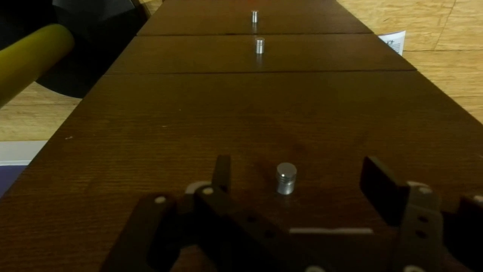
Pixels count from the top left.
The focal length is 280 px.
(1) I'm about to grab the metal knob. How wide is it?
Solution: 1 centimeter
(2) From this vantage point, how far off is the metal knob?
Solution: 16 centimeters
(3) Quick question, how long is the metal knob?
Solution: 2 centimeters
